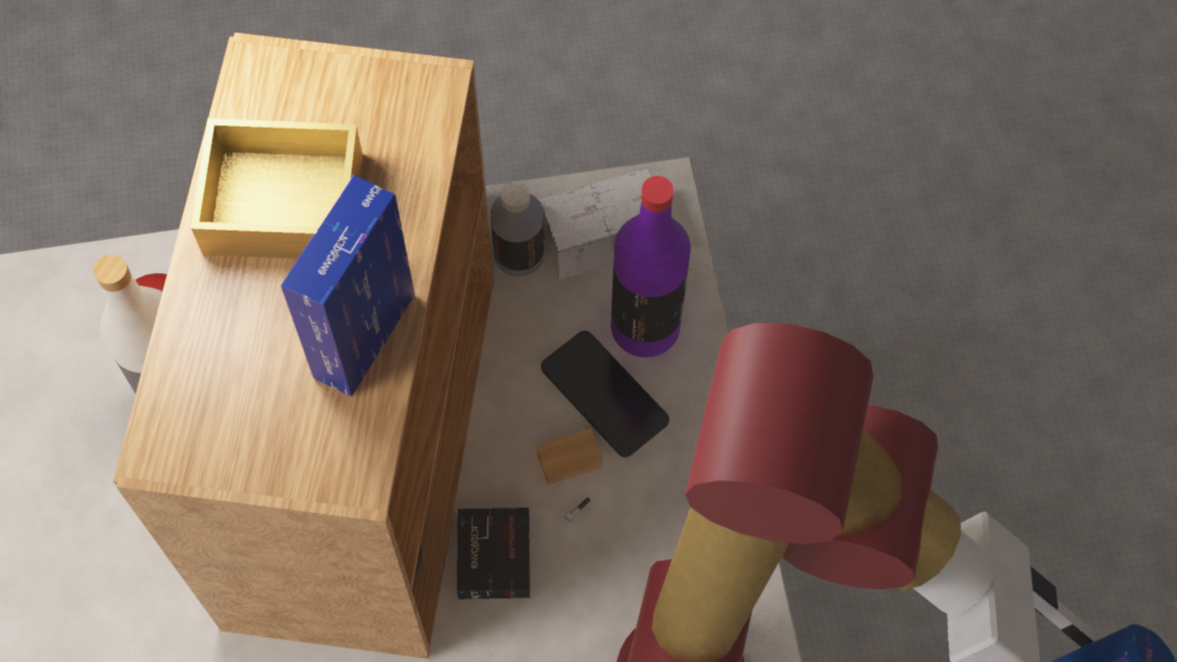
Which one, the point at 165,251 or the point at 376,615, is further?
the point at 165,251

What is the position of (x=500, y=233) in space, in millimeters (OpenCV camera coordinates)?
(-93, -103, 1810)

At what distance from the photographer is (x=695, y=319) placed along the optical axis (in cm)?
187.1

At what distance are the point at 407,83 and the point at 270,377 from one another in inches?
11.57

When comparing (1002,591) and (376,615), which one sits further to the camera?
(376,615)

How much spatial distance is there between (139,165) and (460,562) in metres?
1.422

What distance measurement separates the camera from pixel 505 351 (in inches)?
72.98

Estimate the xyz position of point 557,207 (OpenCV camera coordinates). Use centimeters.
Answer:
(-3.3, -13.3, 184.7)

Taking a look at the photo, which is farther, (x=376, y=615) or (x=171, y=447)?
(x=376, y=615)

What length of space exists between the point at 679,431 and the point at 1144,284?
4.269 ft

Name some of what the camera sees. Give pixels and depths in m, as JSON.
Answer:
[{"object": "block", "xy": [569, 456], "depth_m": 1.781}, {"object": "tray", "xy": [269, 185], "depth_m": 1.439}]

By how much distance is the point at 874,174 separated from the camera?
289.7 cm

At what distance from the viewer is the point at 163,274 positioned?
1821 mm

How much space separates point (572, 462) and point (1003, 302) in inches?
49.09

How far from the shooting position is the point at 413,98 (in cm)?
147.9

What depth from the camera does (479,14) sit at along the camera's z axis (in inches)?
119.13

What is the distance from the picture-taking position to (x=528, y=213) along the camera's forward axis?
1.794m

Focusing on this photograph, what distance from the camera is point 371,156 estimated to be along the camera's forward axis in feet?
4.772
